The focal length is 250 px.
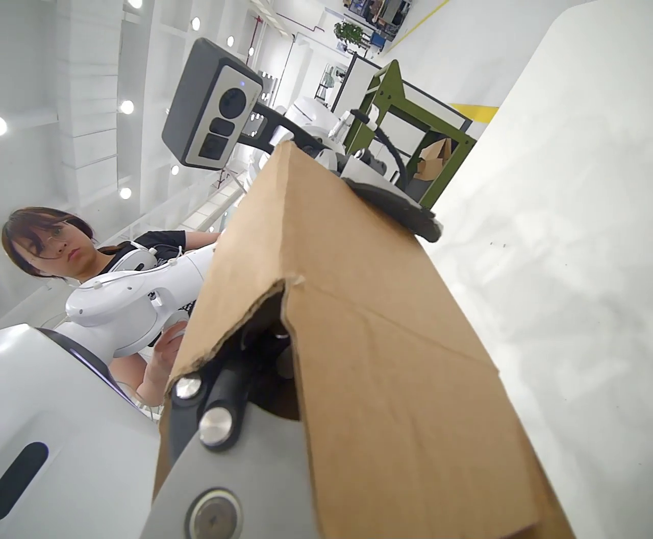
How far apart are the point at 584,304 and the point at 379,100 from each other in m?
0.637

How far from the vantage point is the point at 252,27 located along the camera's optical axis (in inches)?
173.02

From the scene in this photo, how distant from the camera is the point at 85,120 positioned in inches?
114.85

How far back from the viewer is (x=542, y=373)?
0.226 meters

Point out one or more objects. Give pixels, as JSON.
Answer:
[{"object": "carton", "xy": [387, 357]}]

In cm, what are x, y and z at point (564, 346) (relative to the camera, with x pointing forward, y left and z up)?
(21.4, -23.1, -8.6)

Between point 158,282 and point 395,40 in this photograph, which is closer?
point 158,282

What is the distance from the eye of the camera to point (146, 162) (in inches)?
154.18

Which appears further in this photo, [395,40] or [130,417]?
[395,40]

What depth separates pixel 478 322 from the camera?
0.319m

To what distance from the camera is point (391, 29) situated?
3.167 m

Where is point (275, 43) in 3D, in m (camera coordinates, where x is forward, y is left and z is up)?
(4.354, 0.908, 4.017)

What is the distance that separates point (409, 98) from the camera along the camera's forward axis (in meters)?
1.224

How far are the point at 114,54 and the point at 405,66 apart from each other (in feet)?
12.358

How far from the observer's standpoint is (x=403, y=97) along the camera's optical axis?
63.3 centimetres

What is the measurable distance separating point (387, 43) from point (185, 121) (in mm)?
4622

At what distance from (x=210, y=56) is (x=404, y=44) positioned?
3.949 m

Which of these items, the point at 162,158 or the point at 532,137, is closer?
the point at 532,137
